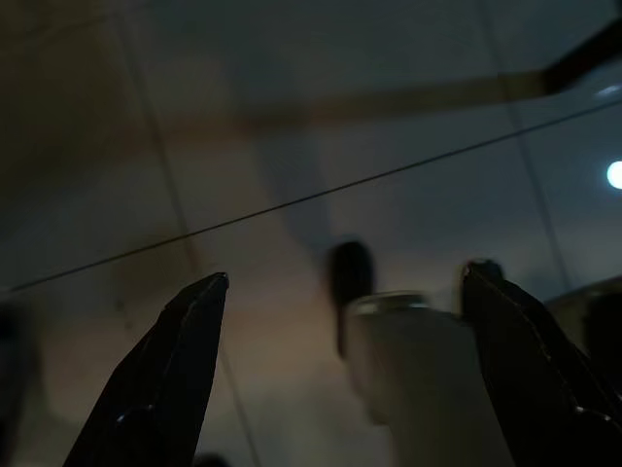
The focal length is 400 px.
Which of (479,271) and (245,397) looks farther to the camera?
(245,397)

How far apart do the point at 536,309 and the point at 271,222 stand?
531mm

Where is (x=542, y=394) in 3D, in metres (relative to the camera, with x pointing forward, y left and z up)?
(0.073, -0.042, -0.030)

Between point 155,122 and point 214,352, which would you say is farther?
point 155,122

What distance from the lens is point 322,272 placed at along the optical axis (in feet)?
1.94

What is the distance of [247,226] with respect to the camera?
59.9 cm

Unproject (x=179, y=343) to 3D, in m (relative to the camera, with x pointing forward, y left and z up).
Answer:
(0.077, 0.027, -0.022)

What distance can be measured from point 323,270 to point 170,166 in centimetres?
29.5

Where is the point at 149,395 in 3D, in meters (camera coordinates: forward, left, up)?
(0.067, 0.029, -0.028)

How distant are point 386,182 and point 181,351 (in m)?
0.56

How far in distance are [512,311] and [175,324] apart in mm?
72

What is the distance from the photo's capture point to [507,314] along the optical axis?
0.285ft

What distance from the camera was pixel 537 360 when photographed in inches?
2.97

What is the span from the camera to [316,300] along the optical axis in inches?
23.10

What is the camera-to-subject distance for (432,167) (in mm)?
618

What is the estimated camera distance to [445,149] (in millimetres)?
626

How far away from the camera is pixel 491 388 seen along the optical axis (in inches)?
3.62

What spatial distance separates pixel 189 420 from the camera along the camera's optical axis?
8.0cm

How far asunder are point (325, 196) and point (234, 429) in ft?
1.22

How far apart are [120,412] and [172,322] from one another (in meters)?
0.02
